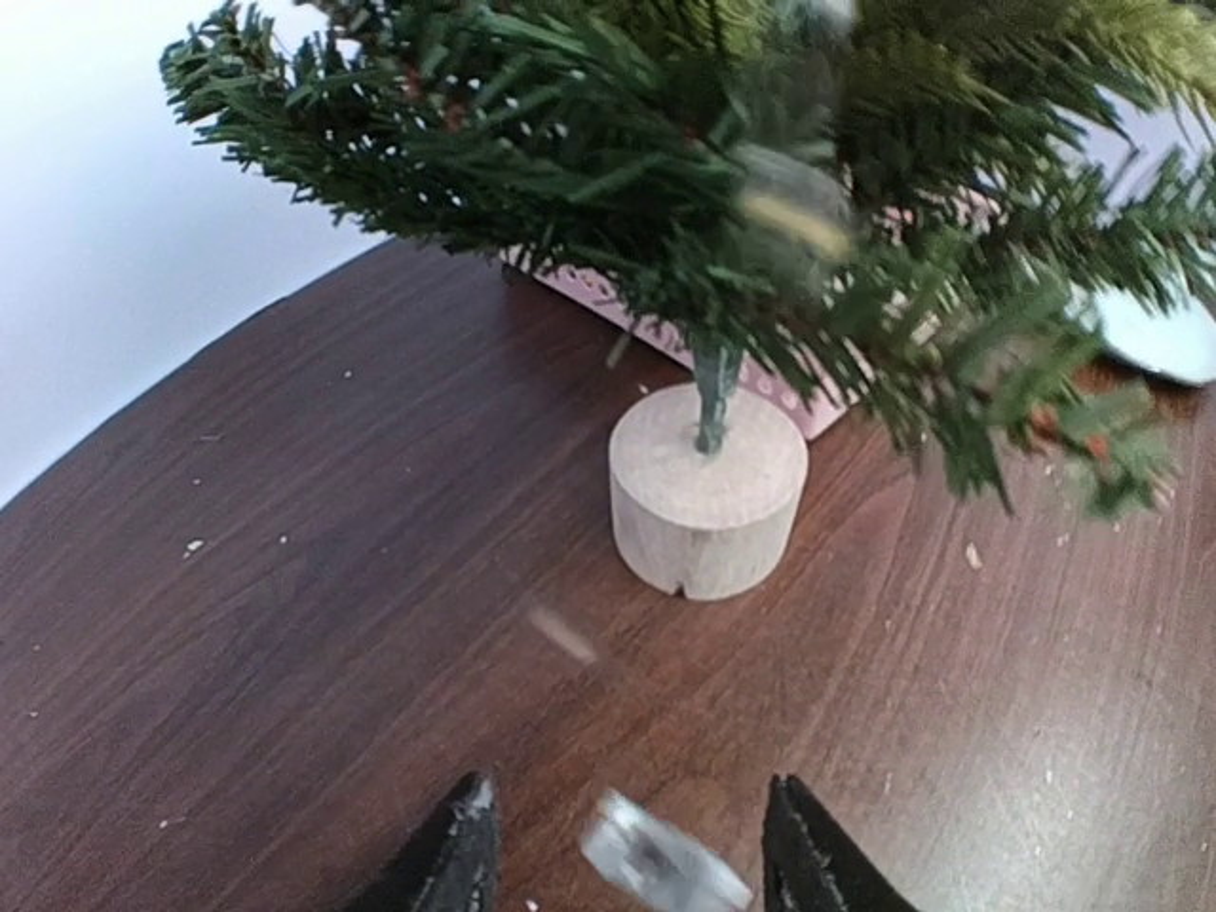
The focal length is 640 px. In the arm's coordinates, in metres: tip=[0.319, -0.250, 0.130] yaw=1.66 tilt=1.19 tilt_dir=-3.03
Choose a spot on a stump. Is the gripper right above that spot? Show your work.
Stump: at (703, 523)
Spot straight below the gripper: (643, 892)
Offset right in the image ≈ 0.022 m
Offset up in the image ≈ 0.118 m
Image right, in the arm's axes = (cos(yaw), sin(yaw)) = (cos(1.66), sin(1.66)) = (-0.089, 0.996)
Image up, in the arm's axes = (-sin(yaw), cos(yaw)) = (-0.996, -0.089)
Move = offset right × image right + offset up × image up = 0.022 × (-0.089, 0.996) + 0.118 × (-0.996, -0.089) = (-0.119, 0.011) m
Goal = tip + move = (0.319, -0.250) + (-0.119, 0.011) = (0.200, -0.239) m
Length of the move = √((-0.119)² + 0.011²) = 0.120 m
Lined up (within 0.02 m)? 0.120 ≥ 0.02, so no
